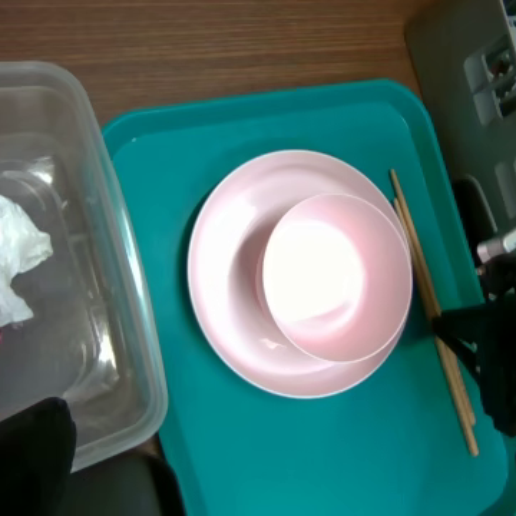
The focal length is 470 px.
How deep is the pink plate at x=288, y=177 relative to the fingertips, in the gripper's pointing direction?
283 mm.

How far are you from the pink bowl at x=336, y=264? Measure from the fingertips.
283 mm.

